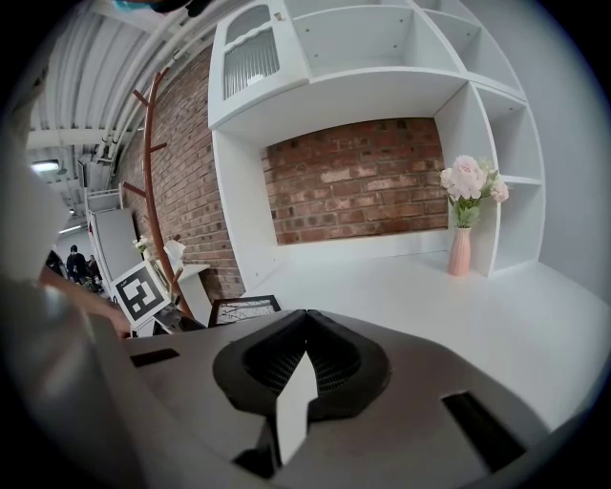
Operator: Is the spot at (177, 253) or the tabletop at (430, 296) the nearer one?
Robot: the tabletop at (430, 296)
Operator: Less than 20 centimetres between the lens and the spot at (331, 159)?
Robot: nope
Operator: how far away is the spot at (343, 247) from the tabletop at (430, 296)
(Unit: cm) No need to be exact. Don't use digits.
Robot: thirty-three centimetres
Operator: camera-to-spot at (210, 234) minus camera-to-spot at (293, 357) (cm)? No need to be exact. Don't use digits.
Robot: seventy-four centimetres
